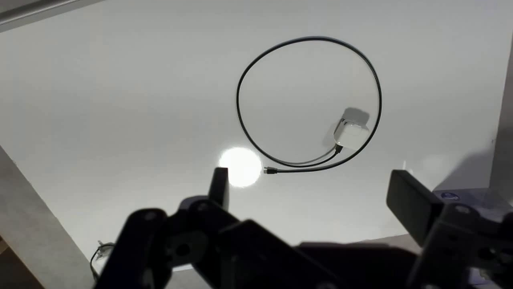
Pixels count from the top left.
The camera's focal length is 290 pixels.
| gripper opening for the small white plastic charger at [351, 131] (mm) | 54 |
